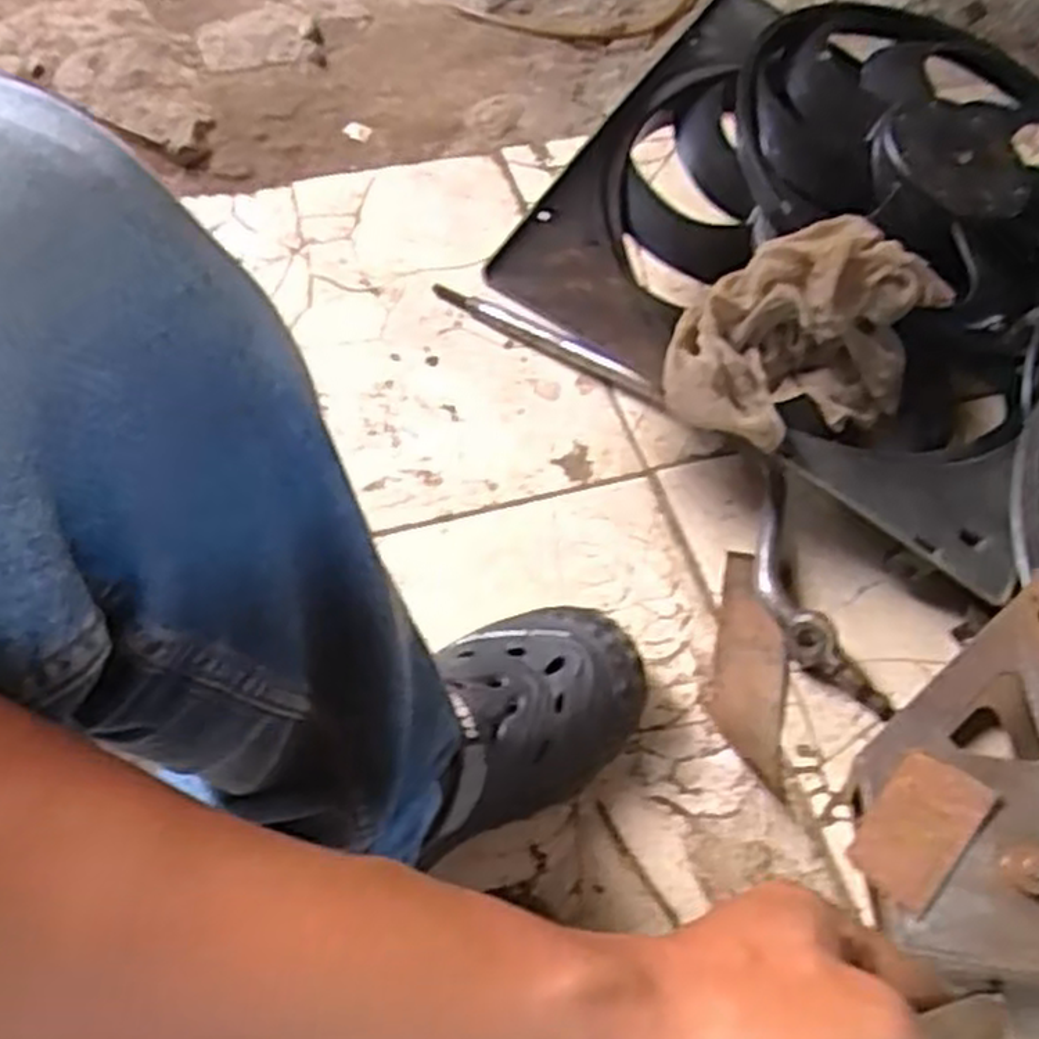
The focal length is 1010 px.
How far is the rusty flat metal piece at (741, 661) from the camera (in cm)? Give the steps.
Edges: (729, 553), (783, 799)
Real span ≈ 17.0 cm
Apparent span = √((783 - 729)² + (799 - 553)²) = 252 px
Depth = focal length × real span / apparent span = 1010 × 17.0 / 252 = 68.1 cm
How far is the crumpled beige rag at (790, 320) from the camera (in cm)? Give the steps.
Edges: (861, 217), (750, 446)
Real span ≈ 18.1 cm
Apparent span = √((861 - 750)² + (446 - 217)²) = 254 px
Depth = focal length × real span / apparent span = 1010 × 18.1 / 254 = 72.0 cm
